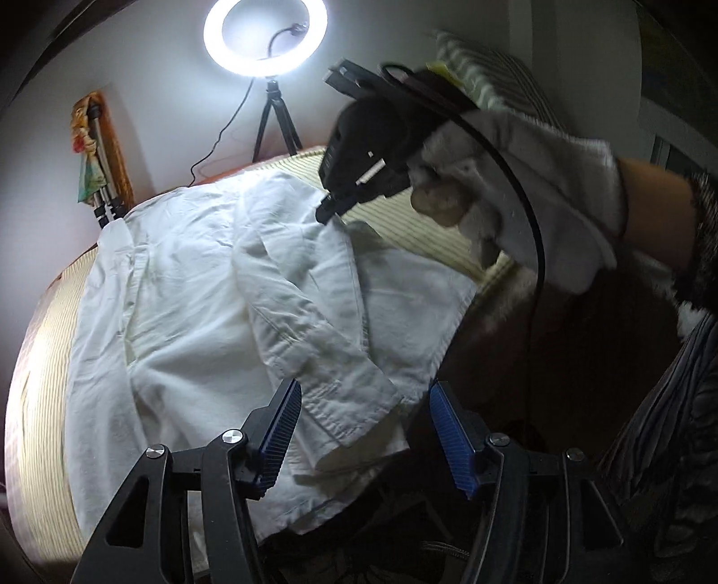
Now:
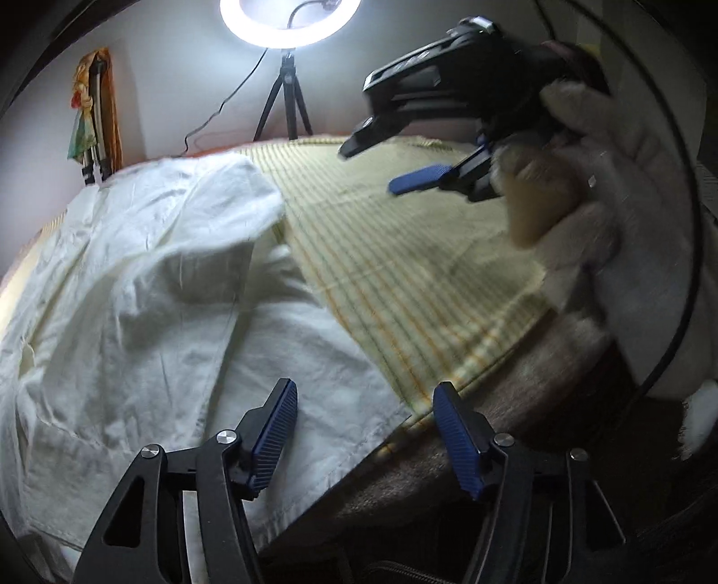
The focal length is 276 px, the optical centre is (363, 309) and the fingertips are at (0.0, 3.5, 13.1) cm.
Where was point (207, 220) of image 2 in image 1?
[274, 218]
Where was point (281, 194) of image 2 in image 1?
[322, 192]
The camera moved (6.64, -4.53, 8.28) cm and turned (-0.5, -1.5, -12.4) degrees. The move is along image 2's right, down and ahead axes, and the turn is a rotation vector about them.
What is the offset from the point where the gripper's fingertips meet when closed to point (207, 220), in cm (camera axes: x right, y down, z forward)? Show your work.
Same point in image 1: (274, 218)
Lens distortion: too large to triangulate
Depth by eye ≈ 19.5 cm
Right of the camera ≈ -13.0 cm
Down from the camera ≈ -7.5 cm
From the fingertips = (right, down, depth) − fingertips = (-13.0, -7.5, 19.5) − (0.0, 3.5, 13.1) = (-13.0, -11.0, 6.4) cm
Between the fingers? no
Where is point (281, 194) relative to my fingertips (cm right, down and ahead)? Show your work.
Same point in image 1: (322, 192)
Lens distortion: too large to triangulate
Depth by eye ≈ 22.6 cm
Right of the camera ≈ -7.4 cm
Down from the camera ≈ -10.4 cm
From the fingertips = (right, down, depth) − fingertips = (-7.4, -10.4, 22.6) − (0.0, 3.5, 13.1) = (-7.4, -13.9, 9.5) cm
Between the fingers? no
